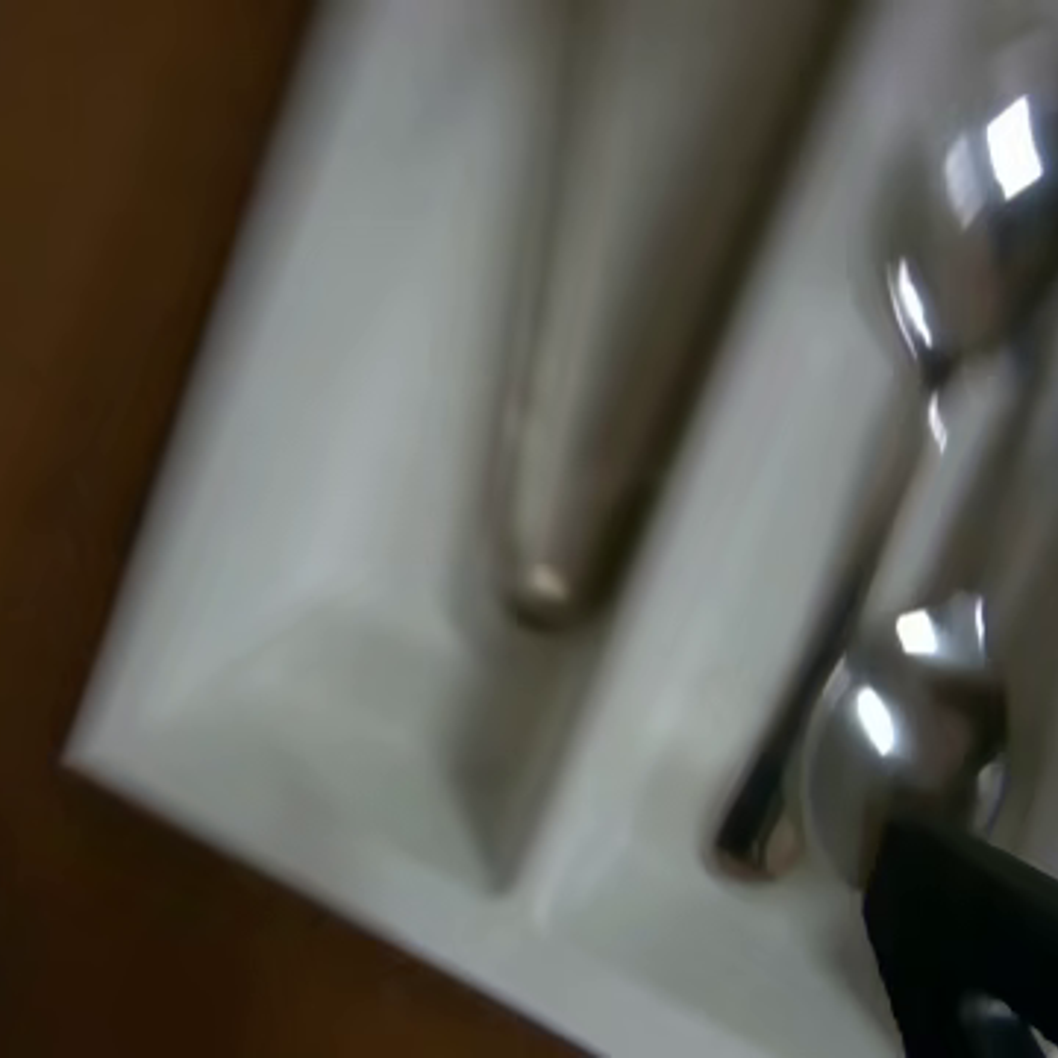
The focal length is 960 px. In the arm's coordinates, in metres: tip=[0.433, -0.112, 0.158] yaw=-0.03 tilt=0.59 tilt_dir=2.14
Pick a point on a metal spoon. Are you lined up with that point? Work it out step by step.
Metal spoon: pixel (988, 204)
Going straight down, the gripper lands at: (639, 679)
Gap right in the image ≈ 0.079 m
Gap up in the image ≈ 0.112 m
Image right, in the arm's axes = (cos(yaw), sin(yaw)) = (cos(-0.03), sin(-0.03)) = (1.000, -0.030)
Image up, in the arm's axes = (-sin(yaw), cos(yaw)) = (0.030, 1.000)
Move = gap right × image right + gap up × image up = 0.079 × (1.000, -0.030) + 0.112 × (0.030, 1.000) = (0.082, 0.110) m
Target = tip + move = (0.433, -0.112) + (0.082, 0.110) = (0.515, -0.002) m
Distance to move = √(0.082² + 0.110²) = 0.137 m
Lined up (within 0.02 m)? 0.137 ≥ 0.02, so no
